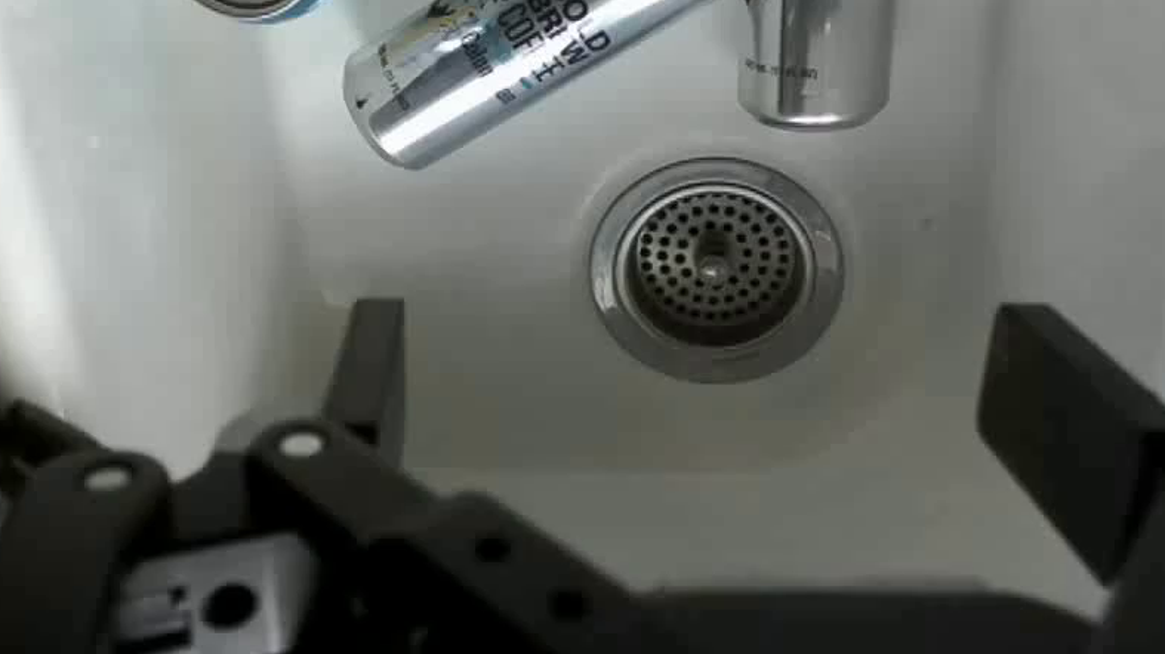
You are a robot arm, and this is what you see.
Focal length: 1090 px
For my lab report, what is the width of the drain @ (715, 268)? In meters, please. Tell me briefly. The width across the drain @ (715, 268) works out to 0.114 m.
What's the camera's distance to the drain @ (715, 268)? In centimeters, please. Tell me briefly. In camera coordinates, the drain @ (715, 268) has a depth of 50.7 cm.
